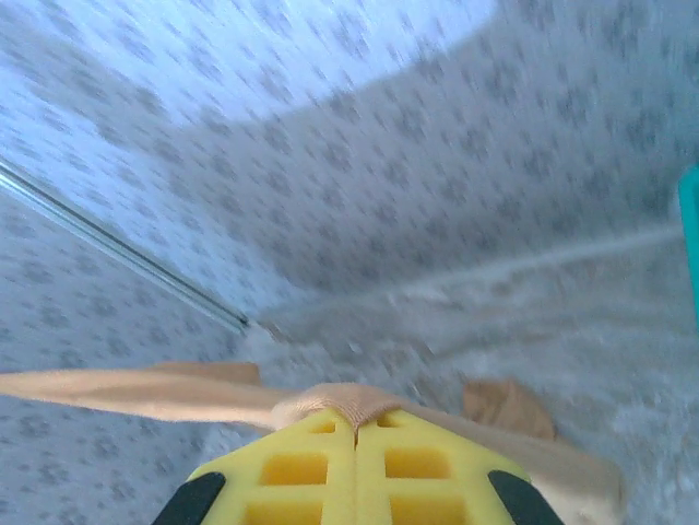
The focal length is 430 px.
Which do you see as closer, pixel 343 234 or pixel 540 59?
pixel 540 59

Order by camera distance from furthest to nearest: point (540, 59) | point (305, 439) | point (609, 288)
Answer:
point (609, 288) > point (540, 59) > point (305, 439)

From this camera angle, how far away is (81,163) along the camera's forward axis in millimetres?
703

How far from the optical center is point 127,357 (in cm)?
85.2

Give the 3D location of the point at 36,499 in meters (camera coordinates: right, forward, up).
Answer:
(-0.512, 0.689, -0.384)

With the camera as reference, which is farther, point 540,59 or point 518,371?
point 518,371

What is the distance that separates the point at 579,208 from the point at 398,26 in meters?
0.354

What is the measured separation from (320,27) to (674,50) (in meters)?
0.351

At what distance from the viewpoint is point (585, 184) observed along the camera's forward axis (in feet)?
1.826

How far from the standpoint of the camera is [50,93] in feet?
1.937

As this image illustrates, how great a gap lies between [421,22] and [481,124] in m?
0.141

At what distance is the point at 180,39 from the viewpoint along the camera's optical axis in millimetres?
492

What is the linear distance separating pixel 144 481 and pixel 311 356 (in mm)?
411

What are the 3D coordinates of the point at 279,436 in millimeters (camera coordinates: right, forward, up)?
(-13, 76, -31)

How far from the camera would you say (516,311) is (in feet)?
2.075

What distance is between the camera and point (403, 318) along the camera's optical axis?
75.3cm

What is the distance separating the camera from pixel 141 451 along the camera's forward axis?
835 mm

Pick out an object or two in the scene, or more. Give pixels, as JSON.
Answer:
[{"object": "t-shirt", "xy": [350, 401]}]
